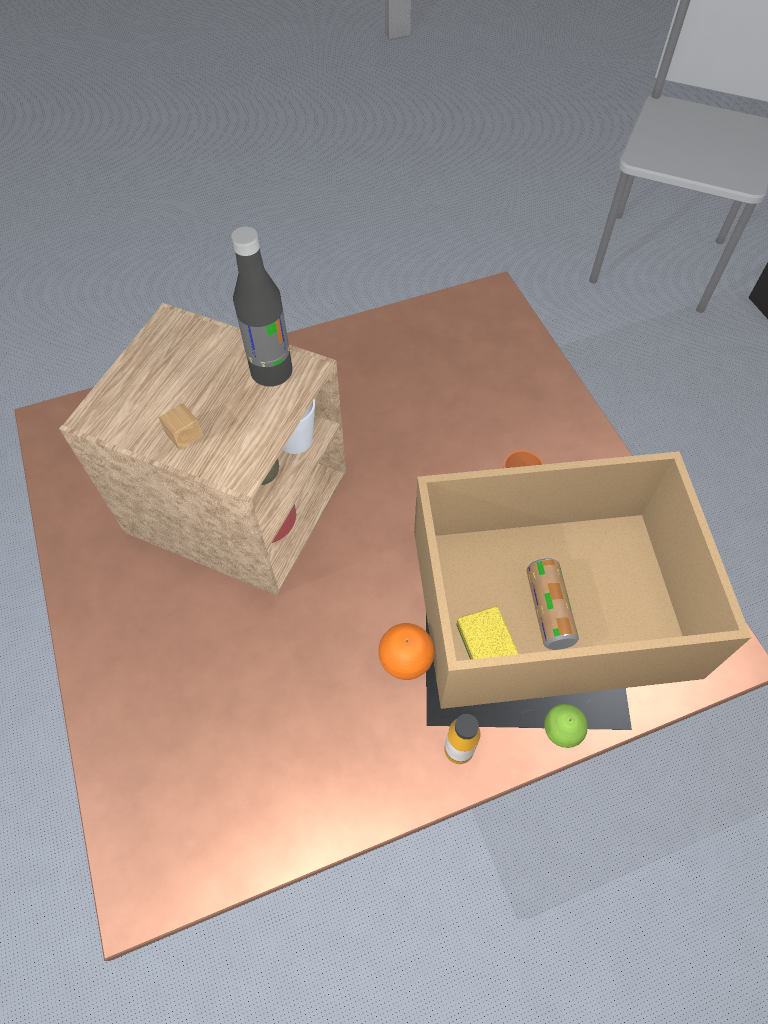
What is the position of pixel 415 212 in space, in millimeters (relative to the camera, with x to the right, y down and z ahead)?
(121, -1149, 2846)

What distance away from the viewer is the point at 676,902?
1639mm

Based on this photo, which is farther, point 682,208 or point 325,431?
point 682,208

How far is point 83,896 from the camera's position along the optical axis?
5.422 ft

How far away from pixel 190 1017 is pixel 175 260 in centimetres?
232.3

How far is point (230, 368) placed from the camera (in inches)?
41.68

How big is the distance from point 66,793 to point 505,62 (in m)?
3.42

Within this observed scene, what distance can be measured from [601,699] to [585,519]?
30.5cm

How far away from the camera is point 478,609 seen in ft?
3.85

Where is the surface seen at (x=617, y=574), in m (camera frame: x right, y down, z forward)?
(0.379, 0.101, 1.202)

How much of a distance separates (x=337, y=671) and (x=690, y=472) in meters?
1.52

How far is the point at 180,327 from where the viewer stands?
43.32 inches

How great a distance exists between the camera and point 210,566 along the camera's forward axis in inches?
47.66

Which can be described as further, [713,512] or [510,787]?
[713,512]

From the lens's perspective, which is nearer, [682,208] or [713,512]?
[713,512]

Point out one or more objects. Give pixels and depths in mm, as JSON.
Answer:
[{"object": "bottle", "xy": [260, 313], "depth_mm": 924}]

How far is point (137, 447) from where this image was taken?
3.243 ft

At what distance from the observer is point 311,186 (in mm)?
2930
